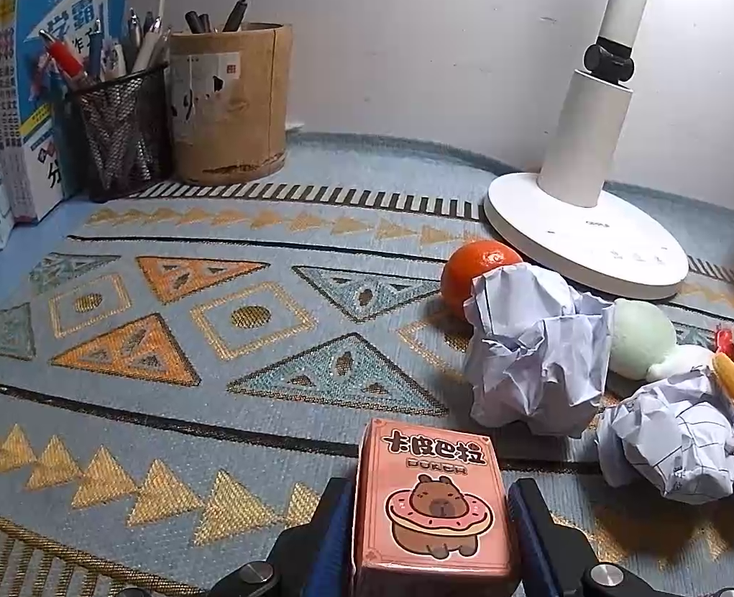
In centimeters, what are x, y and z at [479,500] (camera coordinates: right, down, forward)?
(2.8, 5.0, 10.0)

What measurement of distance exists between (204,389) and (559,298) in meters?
0.139

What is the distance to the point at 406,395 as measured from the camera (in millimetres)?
170

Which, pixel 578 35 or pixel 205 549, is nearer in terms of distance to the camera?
pixel 205 549

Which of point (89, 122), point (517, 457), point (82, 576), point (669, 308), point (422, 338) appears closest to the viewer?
point (82, 576)

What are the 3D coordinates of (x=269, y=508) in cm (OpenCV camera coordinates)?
(-3.3, 6.6, 12.8)

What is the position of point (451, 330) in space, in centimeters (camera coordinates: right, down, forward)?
(3.9, 1.5, 20.2)

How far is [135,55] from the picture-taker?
28.3 centimetres

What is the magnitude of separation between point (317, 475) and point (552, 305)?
0.100 meters

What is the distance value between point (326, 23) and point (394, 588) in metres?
0.387

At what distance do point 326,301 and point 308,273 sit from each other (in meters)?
0.026

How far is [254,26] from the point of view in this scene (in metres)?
0.309

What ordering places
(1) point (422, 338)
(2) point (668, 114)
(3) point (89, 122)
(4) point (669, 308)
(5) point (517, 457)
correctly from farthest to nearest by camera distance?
(2) point (668, 114), (3) point (89, 122), (4) point (669, 308), (1) point (422, 338), (5) point (517, 457)

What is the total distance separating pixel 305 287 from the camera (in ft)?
0.729

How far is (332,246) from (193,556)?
18.2 centimetres

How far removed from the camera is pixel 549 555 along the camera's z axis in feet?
0.235

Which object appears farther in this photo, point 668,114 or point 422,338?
point 668,114

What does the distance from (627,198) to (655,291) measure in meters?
0.171

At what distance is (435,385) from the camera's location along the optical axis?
6.87 inches

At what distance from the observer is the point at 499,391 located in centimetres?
13.7

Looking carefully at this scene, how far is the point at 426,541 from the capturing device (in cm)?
8.8

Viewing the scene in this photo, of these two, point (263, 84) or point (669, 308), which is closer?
point (669, 308)

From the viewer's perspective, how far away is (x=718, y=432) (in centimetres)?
11.1
